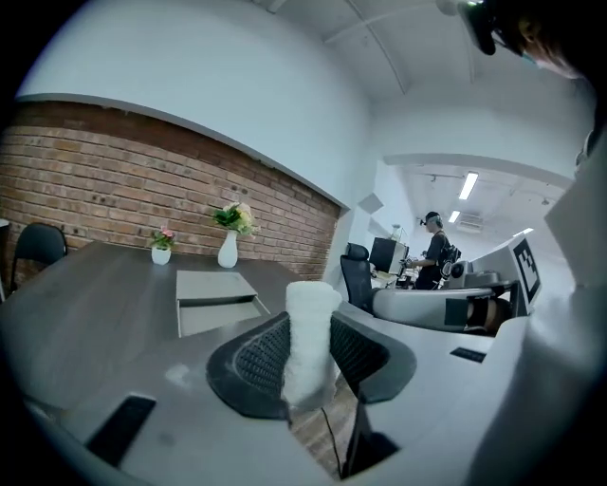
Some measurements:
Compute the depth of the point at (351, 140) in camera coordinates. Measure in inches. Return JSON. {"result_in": 50.1}
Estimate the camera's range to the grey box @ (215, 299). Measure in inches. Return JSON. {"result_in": 13.8}
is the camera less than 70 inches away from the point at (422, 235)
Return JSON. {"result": false}
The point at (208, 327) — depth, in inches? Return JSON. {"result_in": 11.0}
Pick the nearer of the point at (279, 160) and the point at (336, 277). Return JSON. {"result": "point at (279, 160)"}
